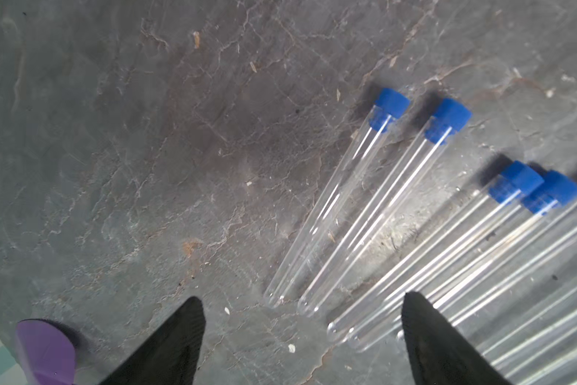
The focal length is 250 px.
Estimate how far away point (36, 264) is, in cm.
23.7
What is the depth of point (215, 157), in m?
0.17
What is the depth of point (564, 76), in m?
0.12
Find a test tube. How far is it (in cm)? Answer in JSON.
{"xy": [391, 104], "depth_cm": 13.2}
